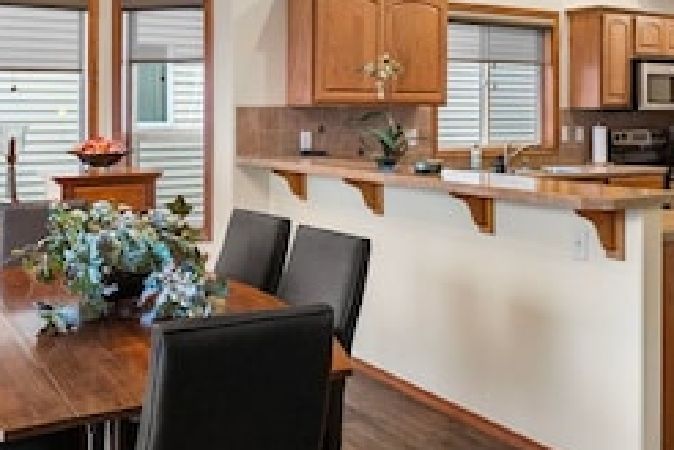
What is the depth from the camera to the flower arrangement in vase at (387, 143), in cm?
462.5
